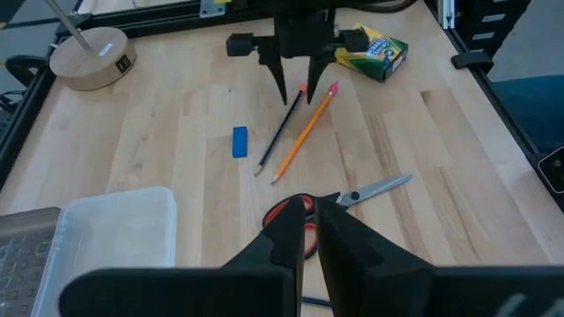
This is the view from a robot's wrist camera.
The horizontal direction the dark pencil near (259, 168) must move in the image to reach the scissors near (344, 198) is right.
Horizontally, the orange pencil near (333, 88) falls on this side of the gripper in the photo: right
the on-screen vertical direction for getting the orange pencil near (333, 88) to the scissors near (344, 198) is down
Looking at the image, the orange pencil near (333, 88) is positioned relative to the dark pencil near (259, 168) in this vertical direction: up.
